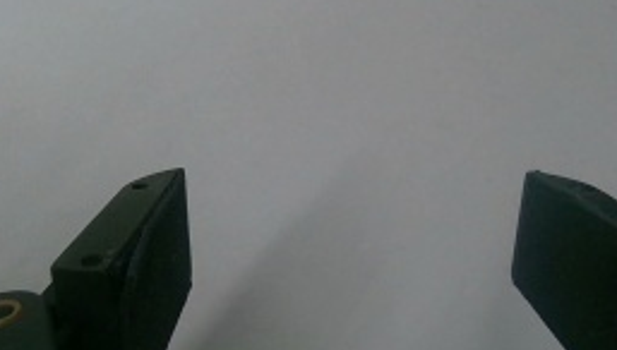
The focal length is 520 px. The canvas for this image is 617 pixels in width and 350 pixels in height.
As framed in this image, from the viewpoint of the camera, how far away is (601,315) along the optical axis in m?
0.079

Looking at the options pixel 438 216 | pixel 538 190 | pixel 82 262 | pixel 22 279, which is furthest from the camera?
pixel 438 216

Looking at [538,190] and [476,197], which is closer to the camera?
[538,190]

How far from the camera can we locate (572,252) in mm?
87

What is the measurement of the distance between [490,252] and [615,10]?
0.135 meters

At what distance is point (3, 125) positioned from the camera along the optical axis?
153 millimetres

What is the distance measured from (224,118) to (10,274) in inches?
2.96

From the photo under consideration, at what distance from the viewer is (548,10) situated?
21.7cm

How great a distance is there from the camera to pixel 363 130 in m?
0.173

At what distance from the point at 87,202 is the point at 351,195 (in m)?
0.077

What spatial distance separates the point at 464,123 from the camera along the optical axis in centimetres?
18.2

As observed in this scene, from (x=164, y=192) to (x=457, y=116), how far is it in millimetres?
123

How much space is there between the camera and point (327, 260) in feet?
0.492

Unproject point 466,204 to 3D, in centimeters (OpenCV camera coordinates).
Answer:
(5.0, 1.0, 16.7)

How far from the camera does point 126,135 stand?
158 millimetres

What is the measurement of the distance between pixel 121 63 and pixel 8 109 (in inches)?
1.44

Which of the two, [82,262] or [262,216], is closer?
[82,262]

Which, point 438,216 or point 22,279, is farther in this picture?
point 438,216

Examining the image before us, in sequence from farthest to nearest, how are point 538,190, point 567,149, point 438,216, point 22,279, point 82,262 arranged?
point 567,149, point 438,216, point 22,279, point 538,190, point 82,262

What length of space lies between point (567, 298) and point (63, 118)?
0.142 metres

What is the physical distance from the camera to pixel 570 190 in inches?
3.52

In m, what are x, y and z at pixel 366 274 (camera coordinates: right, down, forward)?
(0.017, 0.029, 0.150)

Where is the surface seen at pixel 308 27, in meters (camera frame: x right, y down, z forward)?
(0.000, -0.053, 0.191)
